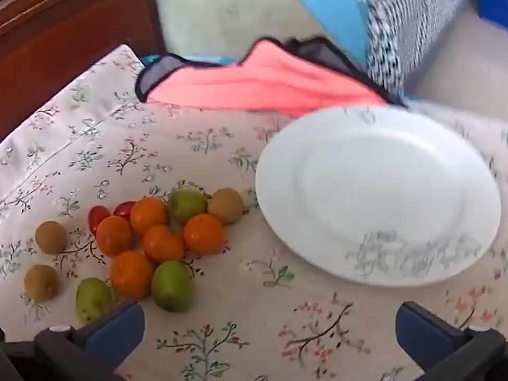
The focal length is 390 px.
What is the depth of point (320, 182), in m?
0.318
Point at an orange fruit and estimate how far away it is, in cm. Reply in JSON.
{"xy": [204, 233], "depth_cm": 26.8}
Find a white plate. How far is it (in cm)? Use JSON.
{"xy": [377, 195], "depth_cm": 30.6}
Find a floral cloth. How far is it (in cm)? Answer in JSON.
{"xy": [273, 331], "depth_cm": 23.7}
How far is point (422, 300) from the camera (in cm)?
24.4
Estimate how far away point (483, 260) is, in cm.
26.2
